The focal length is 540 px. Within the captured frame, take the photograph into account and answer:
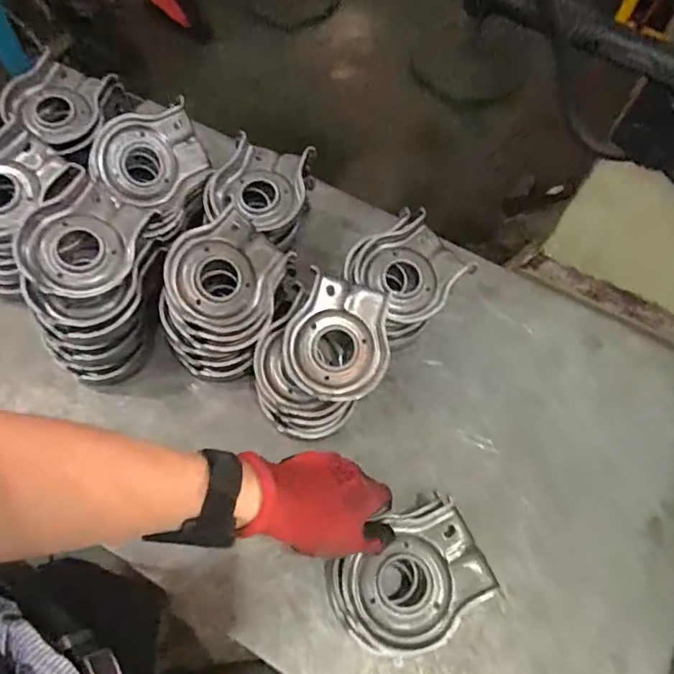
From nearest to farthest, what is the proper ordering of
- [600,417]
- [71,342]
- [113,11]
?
[71,342] → [600,417] → [113,11]

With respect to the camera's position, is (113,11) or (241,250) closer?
(241,250)

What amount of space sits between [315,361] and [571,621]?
13.46 inches

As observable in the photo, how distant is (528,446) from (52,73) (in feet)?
2.399

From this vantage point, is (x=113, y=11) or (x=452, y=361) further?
(x=113, y=11)

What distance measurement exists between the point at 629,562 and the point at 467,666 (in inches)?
7.32

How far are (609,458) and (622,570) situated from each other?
0.356 ft

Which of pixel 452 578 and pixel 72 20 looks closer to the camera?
pixel 452 578

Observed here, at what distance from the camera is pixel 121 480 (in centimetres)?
32.6

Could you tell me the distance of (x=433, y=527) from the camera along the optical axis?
48.2 cm

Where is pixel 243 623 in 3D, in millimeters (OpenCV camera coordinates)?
(-84, 256, 478)

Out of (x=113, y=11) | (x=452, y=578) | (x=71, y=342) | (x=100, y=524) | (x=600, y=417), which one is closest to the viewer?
(x=100, y=524)

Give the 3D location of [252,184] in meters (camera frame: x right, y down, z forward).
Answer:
(-0.098, -0.177, 0.622)

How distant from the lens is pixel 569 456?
566 millimetres

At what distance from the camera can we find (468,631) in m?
0.488

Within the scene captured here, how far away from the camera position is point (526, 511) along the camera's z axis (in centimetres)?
55.1

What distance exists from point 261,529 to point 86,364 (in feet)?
0.943

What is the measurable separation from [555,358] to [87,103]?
0.638 meters

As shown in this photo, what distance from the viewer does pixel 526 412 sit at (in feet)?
1.928

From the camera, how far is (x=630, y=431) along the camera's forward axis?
1.868ft

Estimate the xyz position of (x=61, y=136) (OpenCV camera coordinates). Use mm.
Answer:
(-330, -240, 642)

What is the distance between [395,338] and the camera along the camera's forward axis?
59.7cm

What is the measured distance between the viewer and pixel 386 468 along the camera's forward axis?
55.1 cm
